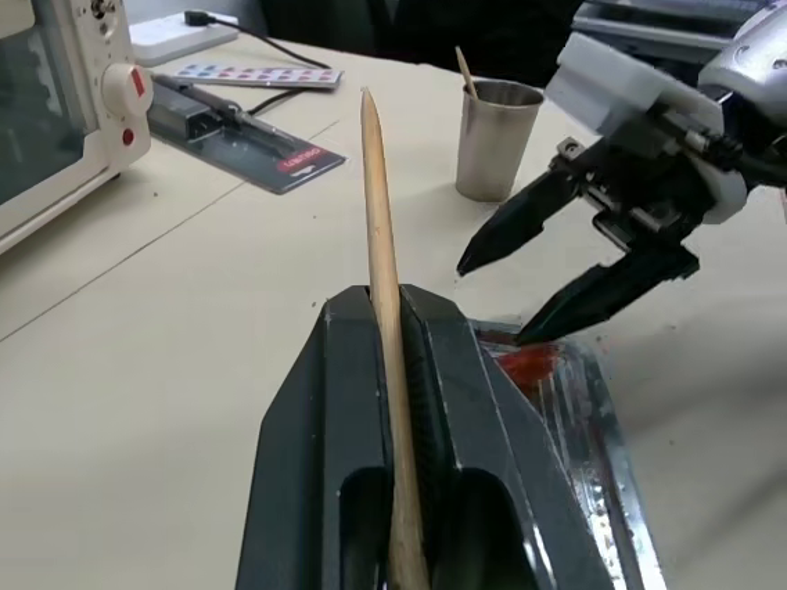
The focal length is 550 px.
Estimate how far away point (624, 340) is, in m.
0.311
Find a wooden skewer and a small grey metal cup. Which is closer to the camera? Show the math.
Wooden skewer: at (409, 580), depth: about 6.5 cm
Small grey metal cup: at (499, 119), depth: about 41.5 cm
Comparison: 6.5 < 41.5
Closer to the camera: wooden skewer
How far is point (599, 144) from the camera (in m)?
0.253
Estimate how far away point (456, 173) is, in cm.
49.5
